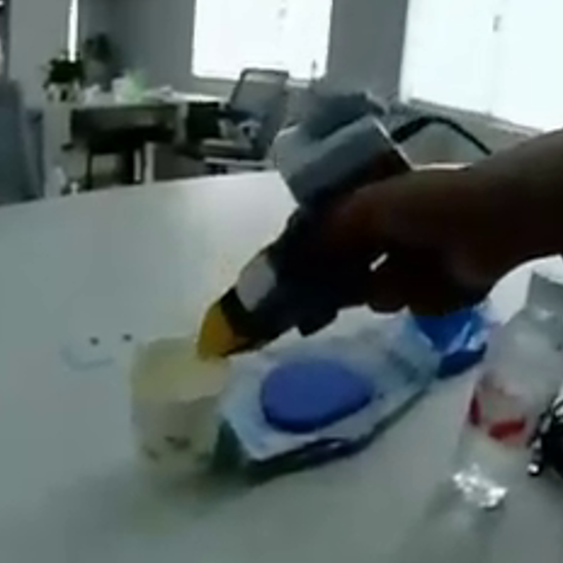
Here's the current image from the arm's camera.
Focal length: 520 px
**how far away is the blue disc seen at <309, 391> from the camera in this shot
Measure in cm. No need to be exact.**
42 cm.

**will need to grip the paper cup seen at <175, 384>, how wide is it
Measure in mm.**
56 mm.

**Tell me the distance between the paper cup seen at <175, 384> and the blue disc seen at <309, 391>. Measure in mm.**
137 mm.

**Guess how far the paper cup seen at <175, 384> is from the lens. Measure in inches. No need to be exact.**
12 in.

